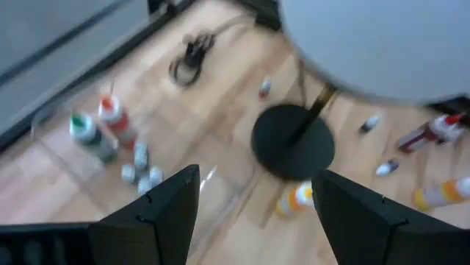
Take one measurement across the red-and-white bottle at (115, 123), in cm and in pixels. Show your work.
Physical size ≈ 3.0 cm
Edge pixels: (109, 128), (127, 115)
Apparent size = √((127 − 109)² + (128 − 115)²) = 22 px
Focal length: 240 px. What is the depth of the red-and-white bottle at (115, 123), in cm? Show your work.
Distance = focal length × physical size ÷ apparent size = 240 × 3.0 ÷ 22 = 32.7 cm
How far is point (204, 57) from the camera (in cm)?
50.4
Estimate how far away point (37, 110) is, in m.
0.40
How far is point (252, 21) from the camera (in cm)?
58.3
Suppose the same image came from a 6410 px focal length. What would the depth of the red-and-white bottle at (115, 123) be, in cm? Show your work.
Distance = focal length × physical size ÷ apparent size = 6410 × 3.0 ÷ 22 = 874.1 cm
